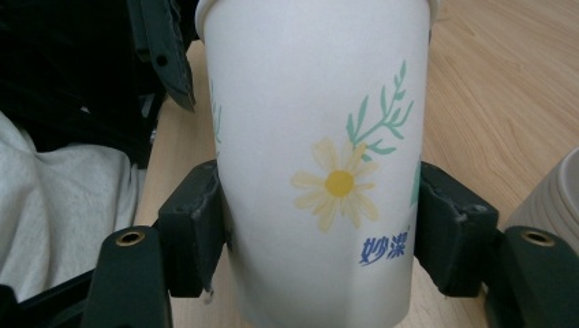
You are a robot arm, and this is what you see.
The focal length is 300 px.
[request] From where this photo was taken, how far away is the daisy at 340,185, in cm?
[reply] The camera is 6.9 centimeters from the daisy at 340,185.
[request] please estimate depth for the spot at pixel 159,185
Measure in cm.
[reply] I'd estimate 28.2 centimeters.
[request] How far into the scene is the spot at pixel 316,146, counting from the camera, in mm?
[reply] The camera is 67 millimeters from the spot at pixel 316,146.
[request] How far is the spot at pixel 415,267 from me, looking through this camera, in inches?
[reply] Estimated at 8.0 inches.
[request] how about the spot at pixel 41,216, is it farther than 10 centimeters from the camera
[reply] Yes
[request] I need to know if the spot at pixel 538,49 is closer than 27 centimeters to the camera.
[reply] No
